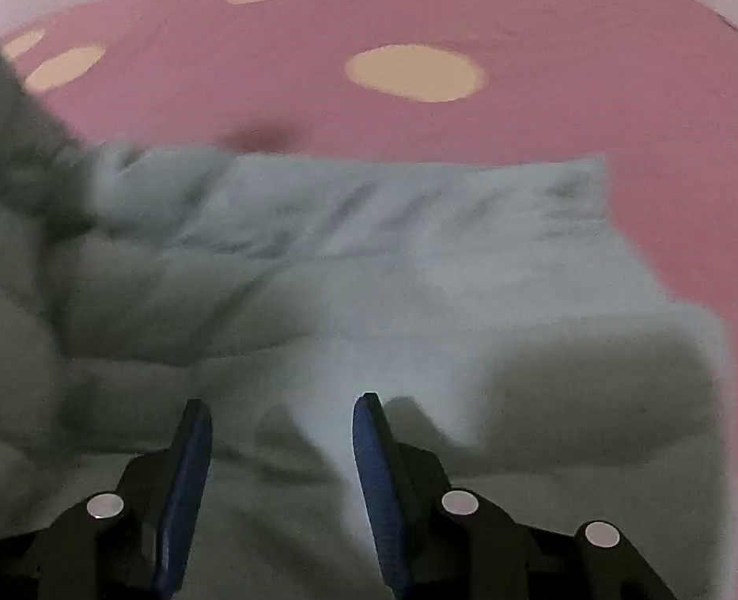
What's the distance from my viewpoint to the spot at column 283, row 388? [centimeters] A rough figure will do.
18 cm.
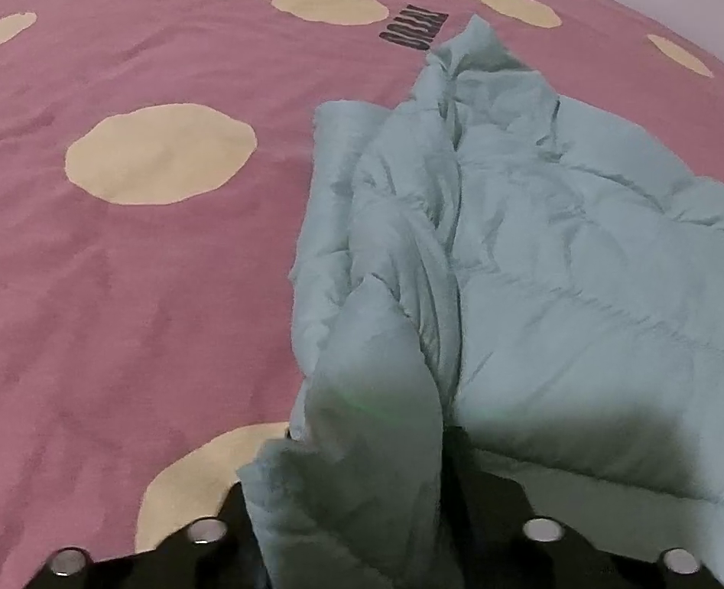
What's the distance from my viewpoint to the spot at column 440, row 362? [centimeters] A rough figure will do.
13 cm.
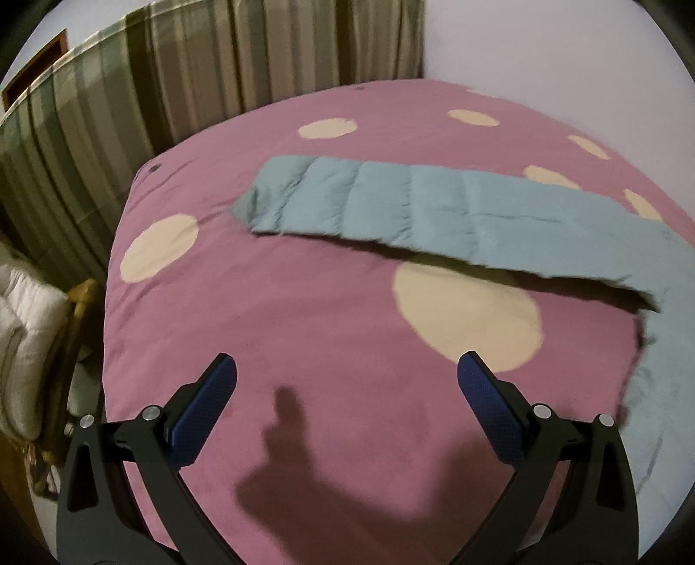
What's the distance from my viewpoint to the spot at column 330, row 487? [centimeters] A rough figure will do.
10 cm.
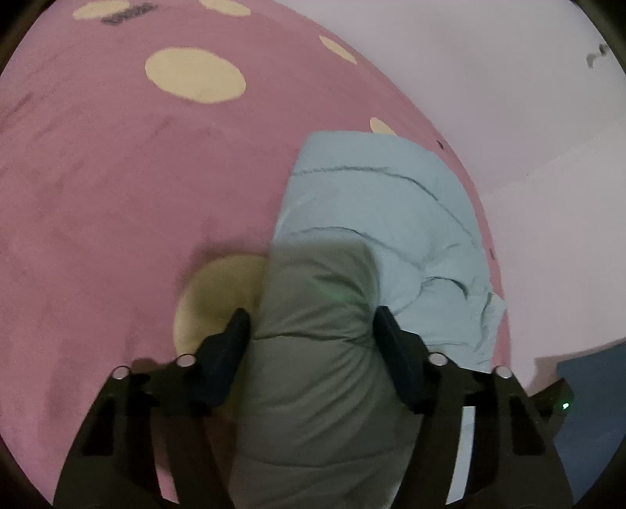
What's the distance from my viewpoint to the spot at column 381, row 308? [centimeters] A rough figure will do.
11 cm.
